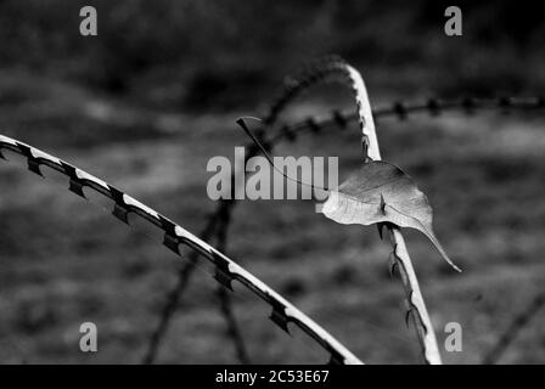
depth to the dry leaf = 92.9 centimetres
